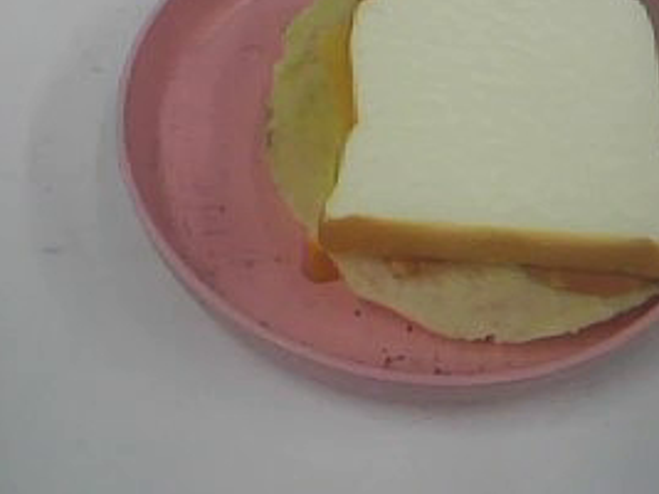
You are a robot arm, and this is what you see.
Prompt: distance camera the pink plate located at (198, 146)
Roughly is fine.
Response: That's 44 cm.

Prompt: Distance between the sandwich located at (507, 97) and the pink plate located at (198, 146) please
Roughly is fine.
Response: approx 11 cm

Prompt: What's the distance from my viewpoint to the point at (16, 470)? Roughly is fine.
Response: That's 38 cm.

Prompt: For the point at (605, 112) and the point at (223, 18), which is farther from the camera?
Response: the point at (223, 18)

Prompt: What distance separates the sandwich located at (507, 97) from the camera? Roughly is fine.
Response: Its depth is about 39 cm.

